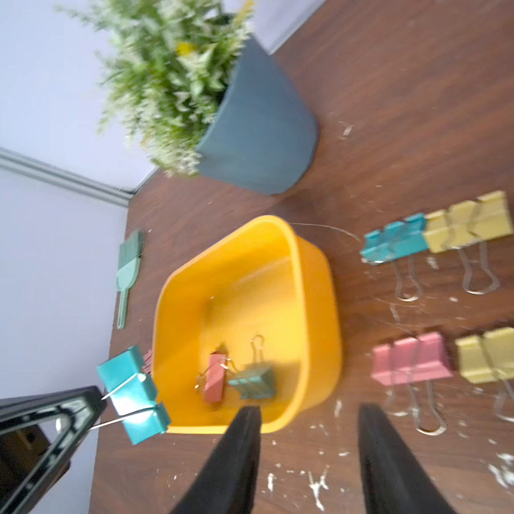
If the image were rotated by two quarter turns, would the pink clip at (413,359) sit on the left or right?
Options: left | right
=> left
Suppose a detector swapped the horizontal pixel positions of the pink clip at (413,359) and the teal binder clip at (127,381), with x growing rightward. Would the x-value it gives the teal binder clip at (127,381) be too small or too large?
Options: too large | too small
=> too large
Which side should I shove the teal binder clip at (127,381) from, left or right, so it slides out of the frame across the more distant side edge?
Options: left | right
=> left
